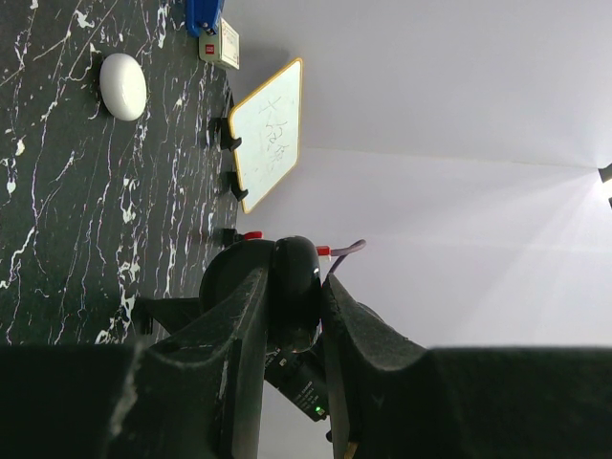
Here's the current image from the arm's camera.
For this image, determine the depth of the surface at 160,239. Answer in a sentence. I'd say 41.5 cm.
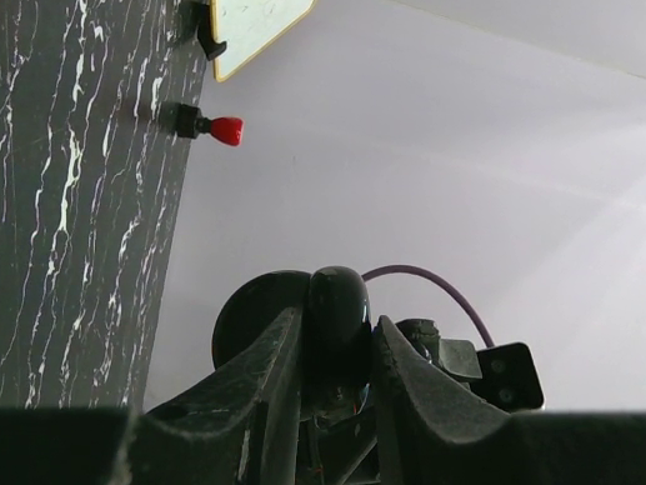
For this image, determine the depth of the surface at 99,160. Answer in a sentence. I'd say 36.4 cm.
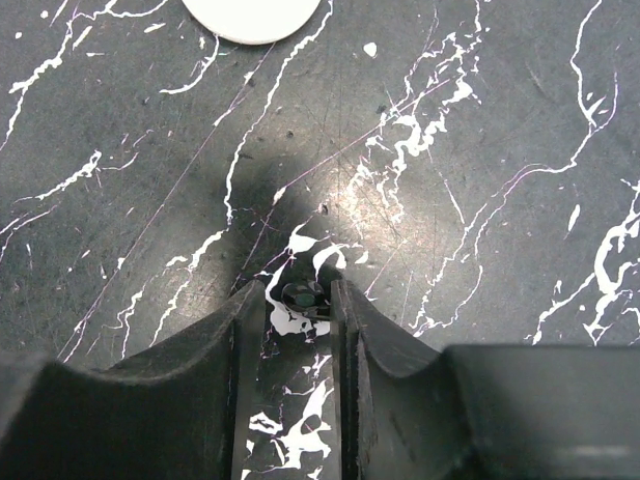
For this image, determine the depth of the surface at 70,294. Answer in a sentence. I'd say 14.9 cm.
